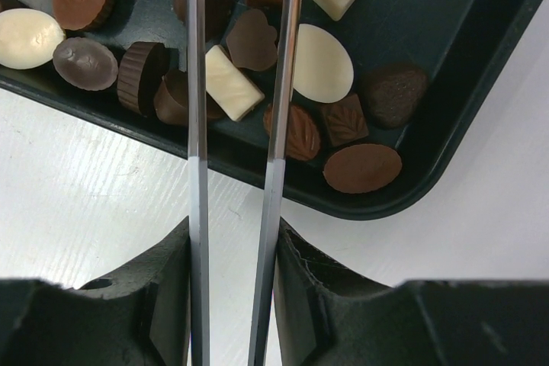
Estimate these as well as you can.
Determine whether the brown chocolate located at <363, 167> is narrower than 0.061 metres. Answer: Yes
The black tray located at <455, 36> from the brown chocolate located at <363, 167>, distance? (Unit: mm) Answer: Looks like 74 millimetres.
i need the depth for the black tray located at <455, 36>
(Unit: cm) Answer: It's 15.3 centimetres away.
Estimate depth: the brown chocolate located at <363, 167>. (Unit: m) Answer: About 0.158 metres.
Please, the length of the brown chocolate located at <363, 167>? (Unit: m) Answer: Best guess, 0.037 metres.
